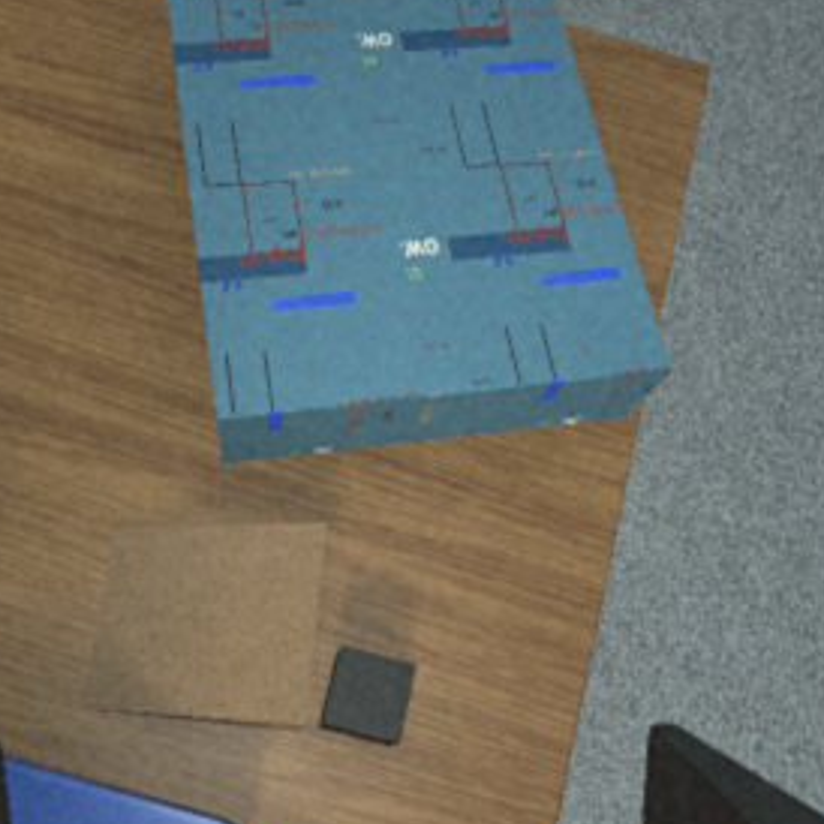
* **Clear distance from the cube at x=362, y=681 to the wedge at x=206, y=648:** 0.007 m
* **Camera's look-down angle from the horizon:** 64 deg
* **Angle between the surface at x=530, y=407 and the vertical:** 0 deg
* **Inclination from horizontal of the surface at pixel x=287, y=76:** 0 deg
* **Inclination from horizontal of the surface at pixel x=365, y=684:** 0 deg
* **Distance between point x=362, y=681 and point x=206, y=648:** 0.058 m
